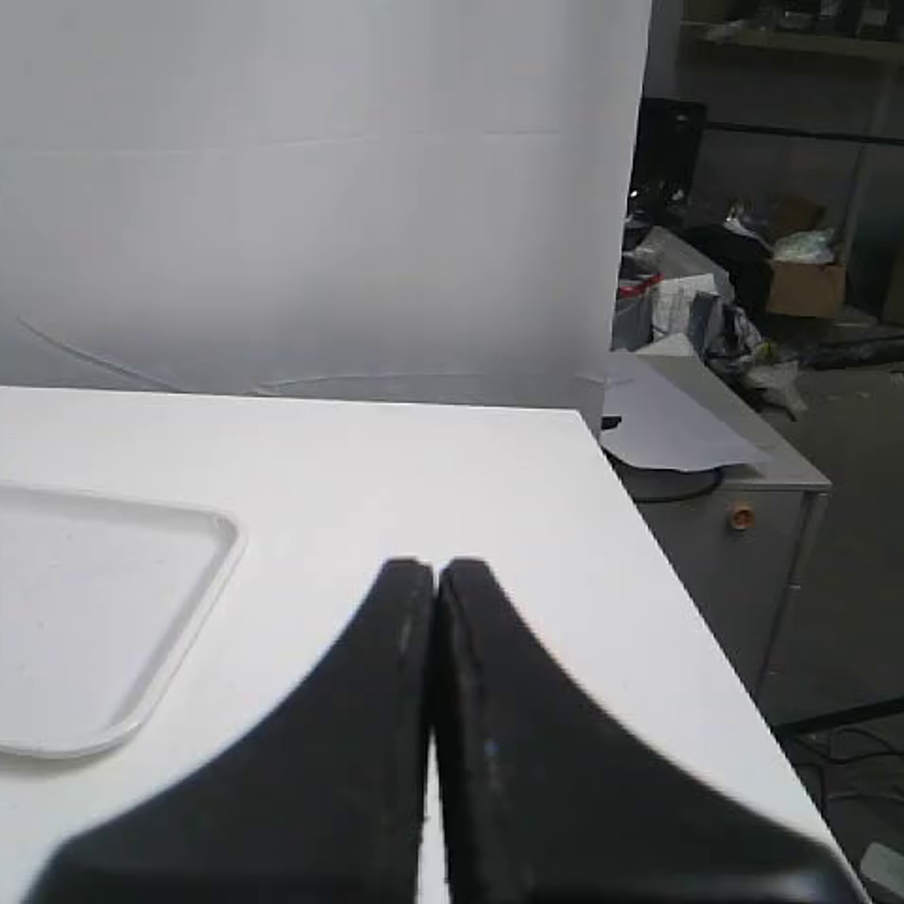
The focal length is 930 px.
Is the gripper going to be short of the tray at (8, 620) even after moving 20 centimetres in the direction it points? yes
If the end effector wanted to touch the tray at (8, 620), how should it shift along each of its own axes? 19.9 centimetres to the left, 17.8 centimetres down and 29.1 centimetres forward
